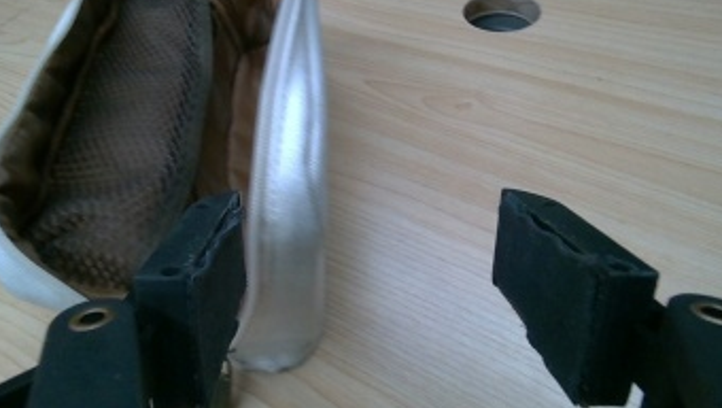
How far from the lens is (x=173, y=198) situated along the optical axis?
0.168 meters

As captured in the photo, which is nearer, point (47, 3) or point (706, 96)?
point (706, 96)

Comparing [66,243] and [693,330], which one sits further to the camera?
[66,243]

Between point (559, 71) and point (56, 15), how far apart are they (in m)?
0.409

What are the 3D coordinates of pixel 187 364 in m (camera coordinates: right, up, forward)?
(-0.026, -0.024, 0.069)

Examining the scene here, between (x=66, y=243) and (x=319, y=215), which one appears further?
(x=66, y=243)

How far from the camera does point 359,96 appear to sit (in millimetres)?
277

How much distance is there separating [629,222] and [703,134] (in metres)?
0.069

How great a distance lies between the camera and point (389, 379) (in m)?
0.179

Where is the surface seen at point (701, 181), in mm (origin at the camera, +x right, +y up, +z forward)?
(154, 10, 219)

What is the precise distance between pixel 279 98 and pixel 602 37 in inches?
9.75

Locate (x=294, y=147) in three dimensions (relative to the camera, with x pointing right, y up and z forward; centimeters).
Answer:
(-1.7, 1.4, 11.7)

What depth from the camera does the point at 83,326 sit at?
0.208 feet

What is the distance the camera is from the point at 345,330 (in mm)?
192

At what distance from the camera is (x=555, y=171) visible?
0.230m

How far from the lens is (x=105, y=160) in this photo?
16.5 centimetres

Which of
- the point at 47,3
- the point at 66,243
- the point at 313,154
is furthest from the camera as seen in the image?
the point at 47,3

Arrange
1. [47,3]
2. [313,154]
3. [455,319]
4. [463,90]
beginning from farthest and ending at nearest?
[47,3], [463,90], [455,319], [313,154]

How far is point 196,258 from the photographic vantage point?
71 millimetres

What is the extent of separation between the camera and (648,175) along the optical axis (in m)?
0.223

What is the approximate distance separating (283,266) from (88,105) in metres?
0.120
